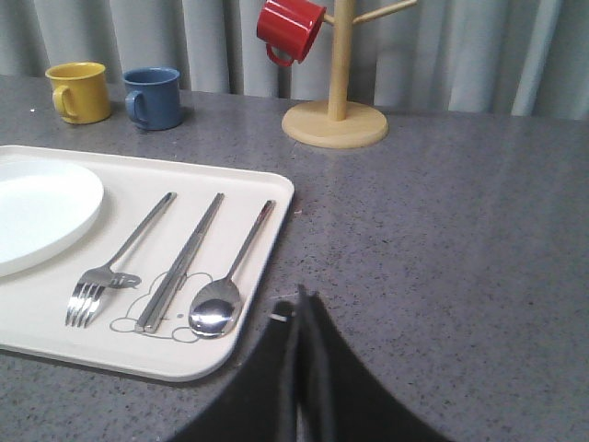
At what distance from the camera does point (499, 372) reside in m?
0.301

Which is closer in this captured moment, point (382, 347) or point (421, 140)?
point (382, 347)

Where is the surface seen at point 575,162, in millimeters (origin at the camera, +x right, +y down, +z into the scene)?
(344, -58, 554)

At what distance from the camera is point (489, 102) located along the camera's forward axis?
69.1cm

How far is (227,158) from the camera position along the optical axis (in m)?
0.553

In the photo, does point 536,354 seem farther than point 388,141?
No

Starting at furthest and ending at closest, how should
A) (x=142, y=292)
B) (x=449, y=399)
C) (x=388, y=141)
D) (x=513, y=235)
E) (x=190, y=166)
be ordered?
(x=388, y=141) → (x=190, y=166) → (x=513, y=235) → (x=142, y=292) → (x=449, y=399)

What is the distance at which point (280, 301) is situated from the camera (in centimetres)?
35.1

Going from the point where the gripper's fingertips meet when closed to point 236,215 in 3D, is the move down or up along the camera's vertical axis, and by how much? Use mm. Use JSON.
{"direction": "up", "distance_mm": 26}

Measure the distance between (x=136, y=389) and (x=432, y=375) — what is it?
0.190m

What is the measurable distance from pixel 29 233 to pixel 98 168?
126mm

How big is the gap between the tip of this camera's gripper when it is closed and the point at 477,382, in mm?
227

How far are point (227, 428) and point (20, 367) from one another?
0.300 m

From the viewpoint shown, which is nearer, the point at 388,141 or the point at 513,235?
the point at 513,235

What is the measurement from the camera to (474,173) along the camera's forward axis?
0.527m

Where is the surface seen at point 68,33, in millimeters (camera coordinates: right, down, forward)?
(-373, -295, 765)

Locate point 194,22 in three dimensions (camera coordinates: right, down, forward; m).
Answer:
(-0.150, -0.290, 0.706)

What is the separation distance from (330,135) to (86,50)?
1.576 feet

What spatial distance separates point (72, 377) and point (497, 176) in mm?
465

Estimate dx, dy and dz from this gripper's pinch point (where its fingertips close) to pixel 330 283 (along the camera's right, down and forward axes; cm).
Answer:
(2.9, 2.8, 25.4)

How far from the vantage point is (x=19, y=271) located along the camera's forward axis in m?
0.376

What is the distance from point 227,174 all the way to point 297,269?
6.60 inches

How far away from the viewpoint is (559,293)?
1.192ft

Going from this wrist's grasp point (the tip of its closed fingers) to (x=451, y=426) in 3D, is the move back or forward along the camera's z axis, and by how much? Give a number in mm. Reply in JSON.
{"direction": "forward", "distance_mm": 153}

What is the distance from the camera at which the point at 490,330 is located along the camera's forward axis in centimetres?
33.1

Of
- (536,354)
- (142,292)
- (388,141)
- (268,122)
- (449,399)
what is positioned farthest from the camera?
(268,122)

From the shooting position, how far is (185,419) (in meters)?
0.272
